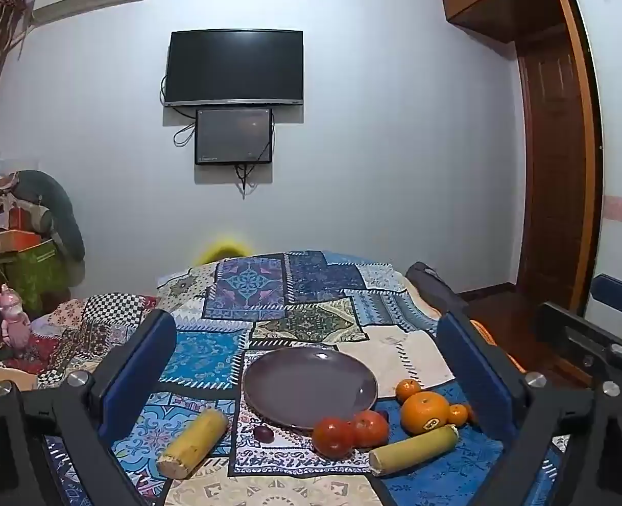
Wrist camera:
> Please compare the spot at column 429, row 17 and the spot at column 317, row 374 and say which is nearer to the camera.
the spot at column 317, row 374
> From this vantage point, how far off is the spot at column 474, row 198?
1.94 m
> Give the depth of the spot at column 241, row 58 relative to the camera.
1.37 m
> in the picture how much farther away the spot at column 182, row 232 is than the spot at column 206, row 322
0.89 m
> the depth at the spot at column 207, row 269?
0.91 m
